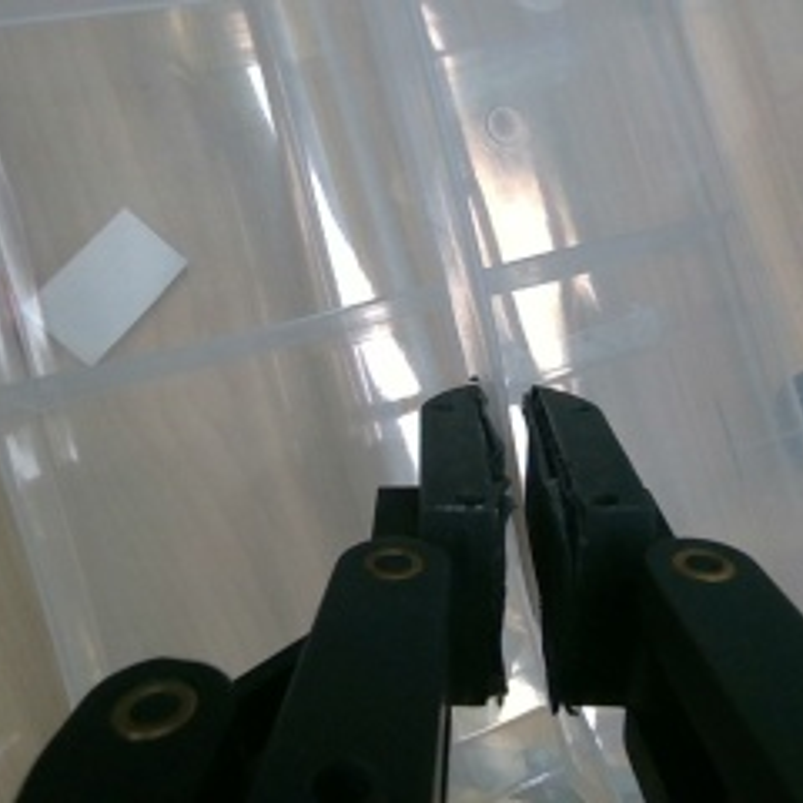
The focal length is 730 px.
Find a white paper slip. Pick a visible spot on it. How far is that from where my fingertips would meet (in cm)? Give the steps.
Where the fingertips would meet: pixel (498, 443), depth: about 11.2 cm
White paper slip: pixel (115, 286), depth: about 26.4 cm
Ahead = object depth - fingertip depth = 26.4 - 11.2 = 15.2 cm
Right of the fingertips: about -12.7 cm
Down from the fingertips: about -4.8 cm
Straight-line distance = sqrt(ahead^2 + right^2 + down^2) = sqrt(15.2^2 + (-12.7)^2 + (-4.8)^2) = 20.4 cm
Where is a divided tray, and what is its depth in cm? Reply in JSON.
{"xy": [570, 252], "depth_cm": 30.9}
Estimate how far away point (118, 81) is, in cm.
27.5
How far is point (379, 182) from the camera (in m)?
0.29
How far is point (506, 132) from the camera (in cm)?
30.9
